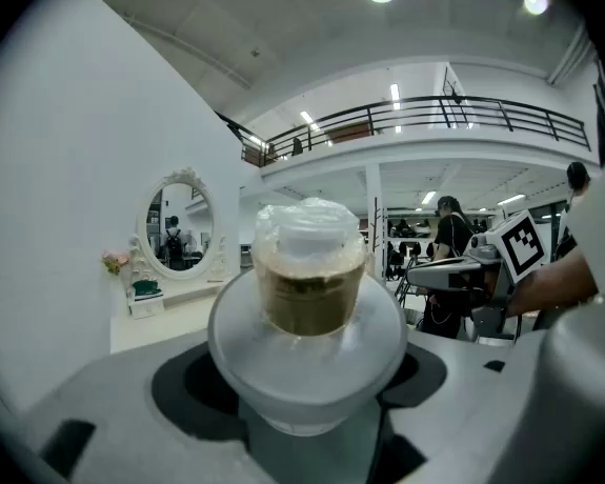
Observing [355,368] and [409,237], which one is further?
[409,237]

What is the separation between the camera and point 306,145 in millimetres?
3306

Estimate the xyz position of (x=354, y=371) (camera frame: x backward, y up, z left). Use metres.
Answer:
(-0.059, -0.061, -0.024)

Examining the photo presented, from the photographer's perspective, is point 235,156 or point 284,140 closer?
point 235,156

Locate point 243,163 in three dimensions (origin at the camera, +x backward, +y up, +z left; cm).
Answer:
(-335.5, 181.9, 135.4)

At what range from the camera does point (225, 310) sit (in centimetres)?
8.3

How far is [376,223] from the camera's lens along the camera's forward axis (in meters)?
2.176

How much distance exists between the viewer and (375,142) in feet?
7.567

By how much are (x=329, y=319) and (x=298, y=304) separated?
18mm

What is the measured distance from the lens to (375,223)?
218.2cm

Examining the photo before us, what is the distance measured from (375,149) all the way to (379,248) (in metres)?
1.682

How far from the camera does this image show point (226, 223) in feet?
3.899

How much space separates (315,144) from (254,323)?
371.8 centimetres

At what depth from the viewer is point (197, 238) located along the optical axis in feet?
3.363

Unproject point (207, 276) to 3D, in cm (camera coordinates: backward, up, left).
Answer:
(-102.1, -24.0, 67.5)

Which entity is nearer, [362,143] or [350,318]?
[350,318]

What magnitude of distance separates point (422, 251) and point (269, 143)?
4.354 metres

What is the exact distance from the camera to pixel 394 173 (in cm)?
266.8

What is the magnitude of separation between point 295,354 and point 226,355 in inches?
1.34

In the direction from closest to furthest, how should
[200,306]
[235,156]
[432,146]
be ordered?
[200,306]
[235,156]
[432,146]

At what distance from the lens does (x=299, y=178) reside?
328.0cm

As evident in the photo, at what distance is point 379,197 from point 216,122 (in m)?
2.303

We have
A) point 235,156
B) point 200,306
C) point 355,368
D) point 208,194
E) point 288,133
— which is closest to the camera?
point 355,368
